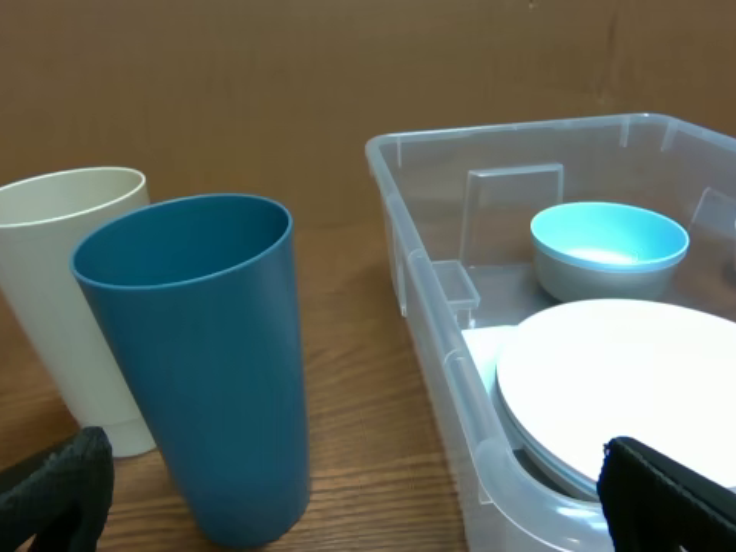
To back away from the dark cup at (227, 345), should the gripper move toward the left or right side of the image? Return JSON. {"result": "right"}
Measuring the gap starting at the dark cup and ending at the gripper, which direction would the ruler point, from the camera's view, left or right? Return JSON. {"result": "right"}
